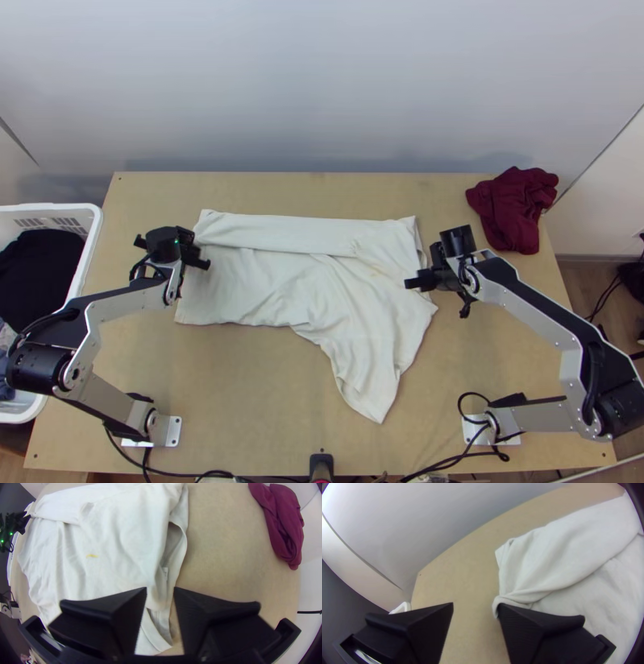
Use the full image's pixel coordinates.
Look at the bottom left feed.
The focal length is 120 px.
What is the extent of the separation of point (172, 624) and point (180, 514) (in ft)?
0.518

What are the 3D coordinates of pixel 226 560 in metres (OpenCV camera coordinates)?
(0.093, 0.000, 0.146)

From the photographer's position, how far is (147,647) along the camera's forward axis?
4.87 inches

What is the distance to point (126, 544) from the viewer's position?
0.458 ft

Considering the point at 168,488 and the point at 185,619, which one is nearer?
the point at 185,619

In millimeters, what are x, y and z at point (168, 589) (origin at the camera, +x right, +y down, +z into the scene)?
(8, 38, 141)

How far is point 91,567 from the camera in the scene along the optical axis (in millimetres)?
150

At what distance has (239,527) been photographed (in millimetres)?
157

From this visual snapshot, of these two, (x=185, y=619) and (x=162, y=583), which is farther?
(x=162, y=583)

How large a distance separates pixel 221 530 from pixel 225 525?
0.56 inches

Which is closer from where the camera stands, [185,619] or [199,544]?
[185,619]

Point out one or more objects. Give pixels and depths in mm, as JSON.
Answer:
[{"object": "small pale label", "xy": [165, 572], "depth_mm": 146}]

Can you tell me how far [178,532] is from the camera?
0.159m

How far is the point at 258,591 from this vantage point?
131mm

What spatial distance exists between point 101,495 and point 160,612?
236mm

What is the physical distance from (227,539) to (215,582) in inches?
2.64

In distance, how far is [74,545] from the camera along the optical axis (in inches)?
6.36

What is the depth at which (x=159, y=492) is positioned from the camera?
14.7 centimetres
